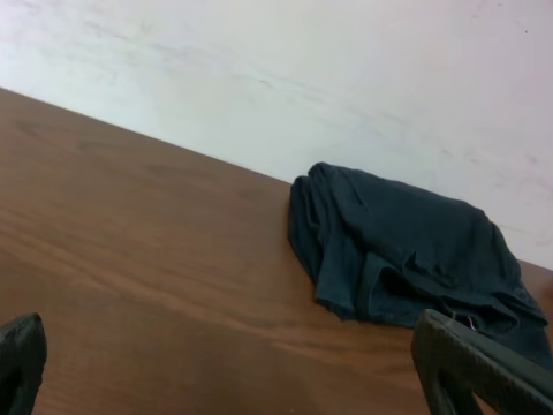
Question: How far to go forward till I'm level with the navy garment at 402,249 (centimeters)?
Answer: 24.8

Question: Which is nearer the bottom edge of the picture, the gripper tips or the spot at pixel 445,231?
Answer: the gripper tips

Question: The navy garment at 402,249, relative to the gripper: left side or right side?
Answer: right

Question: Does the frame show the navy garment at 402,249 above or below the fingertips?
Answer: above

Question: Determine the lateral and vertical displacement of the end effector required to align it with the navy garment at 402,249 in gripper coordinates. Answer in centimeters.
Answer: 17.4 right, 12.2 down

